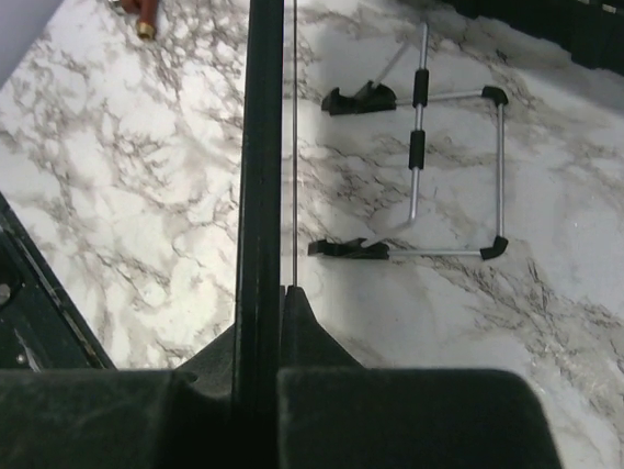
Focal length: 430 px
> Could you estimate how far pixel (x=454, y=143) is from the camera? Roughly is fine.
The camera is 0.40 m from pixel (x=454, y=143).
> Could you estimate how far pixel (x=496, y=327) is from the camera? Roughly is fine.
The camera is 0.35 m from pixel (x=496, y=327).
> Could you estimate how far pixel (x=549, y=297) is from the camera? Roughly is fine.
The camera is 0.34 m from pixel (x=549, y=297).
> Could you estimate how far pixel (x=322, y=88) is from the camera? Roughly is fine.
The camera is 0.47 m from pixel (x=322, y=88).
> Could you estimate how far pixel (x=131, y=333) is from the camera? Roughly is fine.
The camera is 0.49 m from pixel (x=131, y=333).
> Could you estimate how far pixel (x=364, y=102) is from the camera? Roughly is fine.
The camera is 0.44 m from pixel (x=364, y=102).
